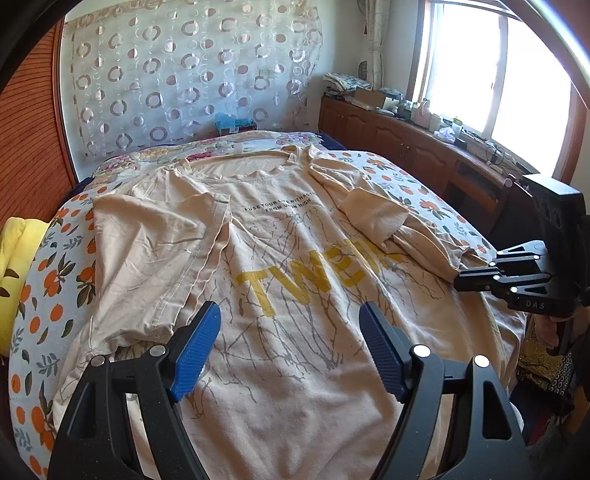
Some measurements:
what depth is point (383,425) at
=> 10.9 cm
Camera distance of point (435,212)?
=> 31.7 cm
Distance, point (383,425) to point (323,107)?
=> 235.0 cm
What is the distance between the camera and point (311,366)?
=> 14.1 cm
